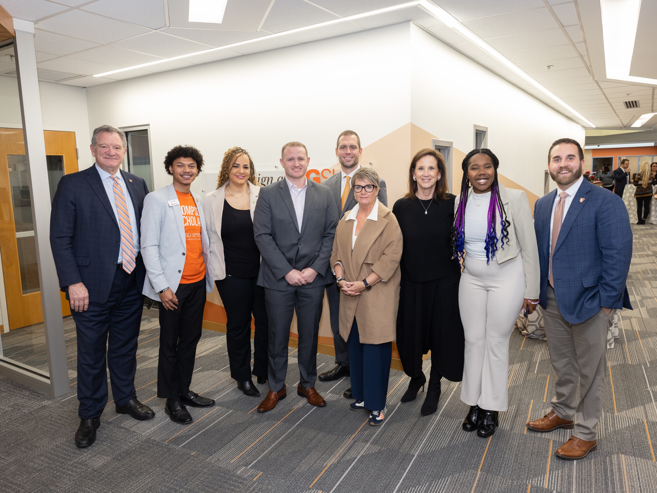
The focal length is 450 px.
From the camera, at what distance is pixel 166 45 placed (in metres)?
4.23

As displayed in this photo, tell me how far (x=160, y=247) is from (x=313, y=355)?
1.29 metres

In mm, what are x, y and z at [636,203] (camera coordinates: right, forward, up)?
(9167, 13398, 1284)

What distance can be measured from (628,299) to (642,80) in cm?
600

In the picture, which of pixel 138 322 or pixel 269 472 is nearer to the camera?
pixel 269 472

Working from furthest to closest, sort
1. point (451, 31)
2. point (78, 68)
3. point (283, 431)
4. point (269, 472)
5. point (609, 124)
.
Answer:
point (609, 124), point (78, 68), point (451, 31), point (283, 431), point (269, 472)

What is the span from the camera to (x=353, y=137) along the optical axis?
11.5 feet

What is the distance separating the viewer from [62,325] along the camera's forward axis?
348 cm

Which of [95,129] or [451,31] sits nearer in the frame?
[95,129]

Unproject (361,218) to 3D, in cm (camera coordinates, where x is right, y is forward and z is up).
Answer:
(21, 290, 18)

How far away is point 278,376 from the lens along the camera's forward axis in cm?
317

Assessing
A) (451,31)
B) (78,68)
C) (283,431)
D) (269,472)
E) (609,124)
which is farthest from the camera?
(609,124)

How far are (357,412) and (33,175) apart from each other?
9.49ft

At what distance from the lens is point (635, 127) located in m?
14.8

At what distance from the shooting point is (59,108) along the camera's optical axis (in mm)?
5743

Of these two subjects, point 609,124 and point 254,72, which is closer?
point 254,72

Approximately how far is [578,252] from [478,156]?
0.75m

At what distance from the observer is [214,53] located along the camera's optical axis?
454 cm

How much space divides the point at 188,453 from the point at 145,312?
11.3 feet

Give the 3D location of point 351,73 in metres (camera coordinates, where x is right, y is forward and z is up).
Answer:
(0.20, 4.03, 1.55)

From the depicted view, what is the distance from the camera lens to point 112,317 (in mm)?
2977

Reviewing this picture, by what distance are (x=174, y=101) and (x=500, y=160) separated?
4.32m

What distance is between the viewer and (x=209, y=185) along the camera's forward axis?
5.14 metres
